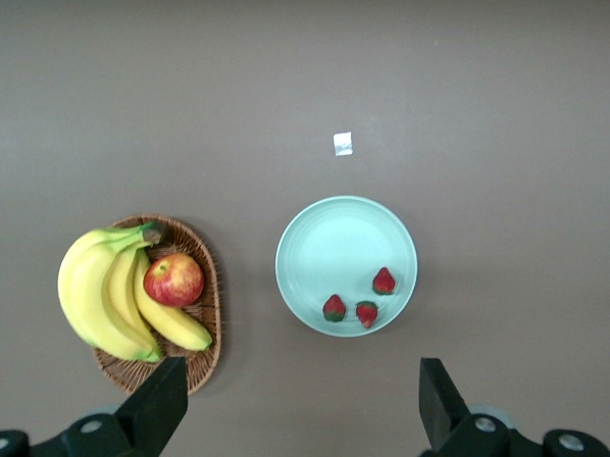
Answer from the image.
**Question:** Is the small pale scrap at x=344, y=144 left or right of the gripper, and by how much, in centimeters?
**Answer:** right by 3.0

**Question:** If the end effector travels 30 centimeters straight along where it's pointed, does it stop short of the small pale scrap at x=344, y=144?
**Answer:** yes

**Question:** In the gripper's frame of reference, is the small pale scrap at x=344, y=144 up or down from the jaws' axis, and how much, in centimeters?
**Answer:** up by 12.9

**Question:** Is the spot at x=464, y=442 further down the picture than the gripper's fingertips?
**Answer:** yes

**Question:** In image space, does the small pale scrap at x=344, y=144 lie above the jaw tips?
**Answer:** yes

